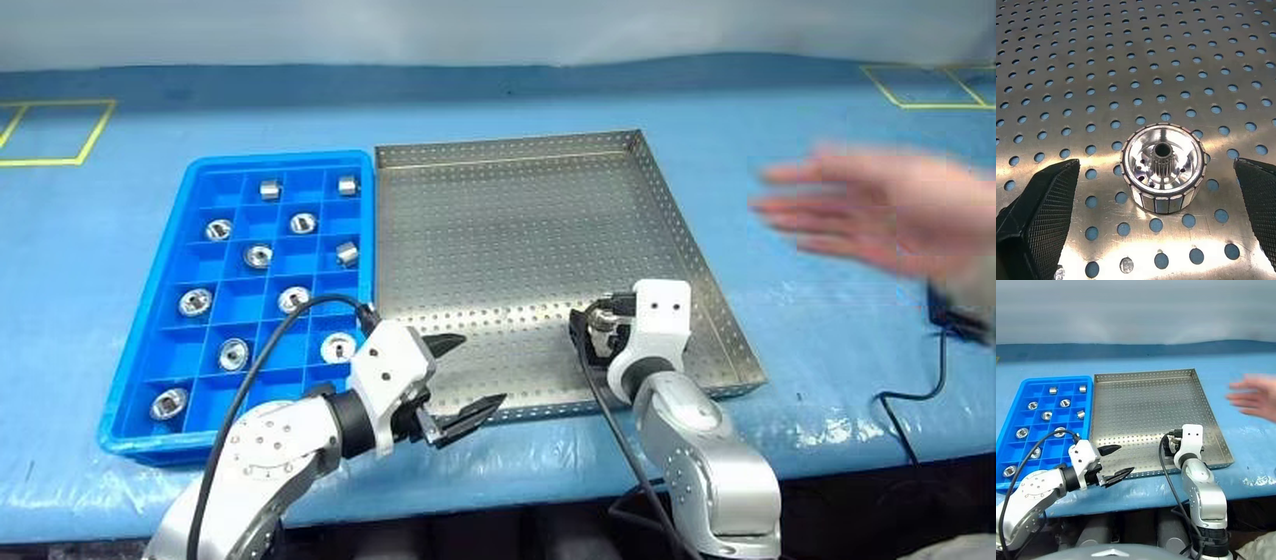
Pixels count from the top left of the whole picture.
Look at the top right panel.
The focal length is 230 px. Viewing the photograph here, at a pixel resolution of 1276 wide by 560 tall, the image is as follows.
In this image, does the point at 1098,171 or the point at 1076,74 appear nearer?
the point at 1098,171

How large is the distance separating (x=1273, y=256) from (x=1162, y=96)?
144mm

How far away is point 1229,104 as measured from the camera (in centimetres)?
18.7

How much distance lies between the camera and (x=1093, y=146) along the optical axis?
17.5cm

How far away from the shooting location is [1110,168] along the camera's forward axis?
16.4 centimetres

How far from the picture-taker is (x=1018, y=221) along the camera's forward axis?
0.195ft

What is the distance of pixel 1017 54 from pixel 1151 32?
0.479 feet

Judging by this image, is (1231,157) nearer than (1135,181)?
No

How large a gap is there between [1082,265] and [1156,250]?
4.5 cm

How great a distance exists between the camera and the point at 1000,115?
0.199m

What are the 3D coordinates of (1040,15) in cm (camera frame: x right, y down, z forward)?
(-11.9, -15.6, 28.2)

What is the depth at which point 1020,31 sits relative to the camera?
0.267 m

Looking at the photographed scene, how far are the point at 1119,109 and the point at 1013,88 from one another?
0.358ft

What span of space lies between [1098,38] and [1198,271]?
0.228 m

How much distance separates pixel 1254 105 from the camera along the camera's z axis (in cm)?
18.6

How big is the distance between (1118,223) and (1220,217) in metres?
0.064

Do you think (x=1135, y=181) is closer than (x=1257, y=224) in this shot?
No

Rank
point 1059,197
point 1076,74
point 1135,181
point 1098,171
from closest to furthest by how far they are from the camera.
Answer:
point 1059,197, point 1135,181, point 1098,171, point 1076,74

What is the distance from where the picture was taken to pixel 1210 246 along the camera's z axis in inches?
5.36

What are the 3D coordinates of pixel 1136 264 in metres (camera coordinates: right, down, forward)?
(0.000, 0.072, 0.134)

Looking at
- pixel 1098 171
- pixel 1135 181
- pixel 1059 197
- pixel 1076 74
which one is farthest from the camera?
pixel 1076 74

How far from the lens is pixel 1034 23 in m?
0.273

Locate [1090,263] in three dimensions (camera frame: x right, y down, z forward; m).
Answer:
(-0.027, 0.073, 0.136)
